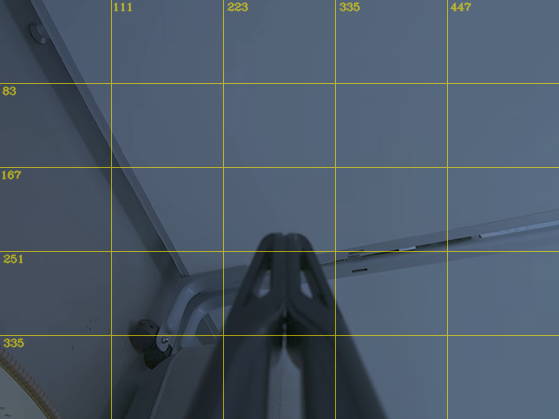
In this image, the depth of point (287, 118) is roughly 74.2 cm.
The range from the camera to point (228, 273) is 94.5 cm.
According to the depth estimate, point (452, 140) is 74.5 cm from the camera.
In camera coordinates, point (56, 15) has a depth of 67.1 cm.
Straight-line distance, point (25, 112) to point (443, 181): 76.9 cm.
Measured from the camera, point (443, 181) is 79.1 cm away.
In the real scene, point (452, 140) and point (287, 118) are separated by 30.4 cm, point to point.
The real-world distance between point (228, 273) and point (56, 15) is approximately 60.8 cm.
